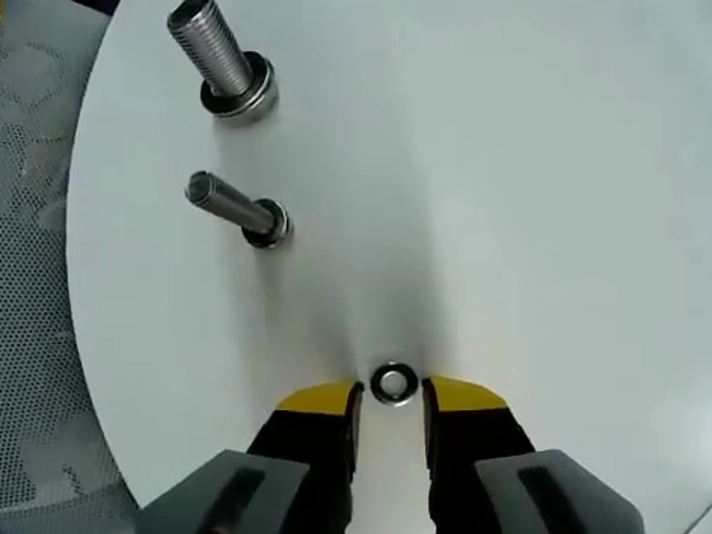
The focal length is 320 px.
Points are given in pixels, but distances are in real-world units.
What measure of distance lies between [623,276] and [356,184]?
144 mm

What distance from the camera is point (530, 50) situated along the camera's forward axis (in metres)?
0.132

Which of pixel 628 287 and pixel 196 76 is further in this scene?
pixel 196 76

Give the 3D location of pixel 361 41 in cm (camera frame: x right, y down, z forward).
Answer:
(0.1, -11.9, 13.8)

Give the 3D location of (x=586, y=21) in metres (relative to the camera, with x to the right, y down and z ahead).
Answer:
(0.166, -0.175, 0.131)

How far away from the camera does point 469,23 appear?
136 millimetres

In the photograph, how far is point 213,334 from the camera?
5.22 inches

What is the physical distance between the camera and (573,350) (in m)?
0.122

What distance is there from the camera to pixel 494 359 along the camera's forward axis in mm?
124

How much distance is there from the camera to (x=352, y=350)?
5.06 inches

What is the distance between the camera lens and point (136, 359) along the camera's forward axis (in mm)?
134

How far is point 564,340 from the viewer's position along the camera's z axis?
0.122m

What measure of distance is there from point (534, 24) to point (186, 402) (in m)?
0.295

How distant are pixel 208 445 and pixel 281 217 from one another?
119 mm

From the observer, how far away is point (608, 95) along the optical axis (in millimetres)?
128

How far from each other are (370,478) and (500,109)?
0.188m

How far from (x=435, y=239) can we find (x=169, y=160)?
139 mm

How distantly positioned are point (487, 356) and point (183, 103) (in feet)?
0.663

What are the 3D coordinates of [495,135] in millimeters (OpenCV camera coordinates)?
(66, -62, 131)
